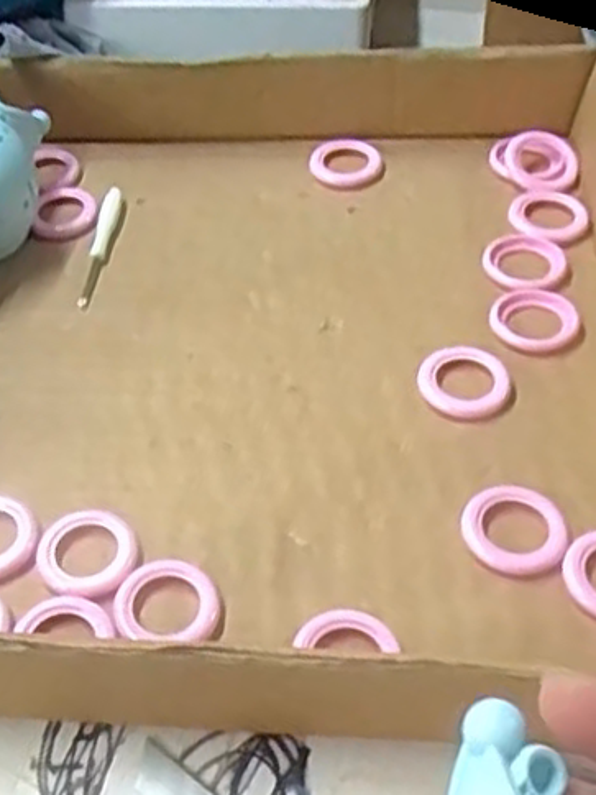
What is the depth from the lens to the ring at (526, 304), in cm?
44.6
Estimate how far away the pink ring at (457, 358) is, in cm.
42.5
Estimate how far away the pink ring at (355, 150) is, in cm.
54.0
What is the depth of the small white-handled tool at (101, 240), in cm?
50.5
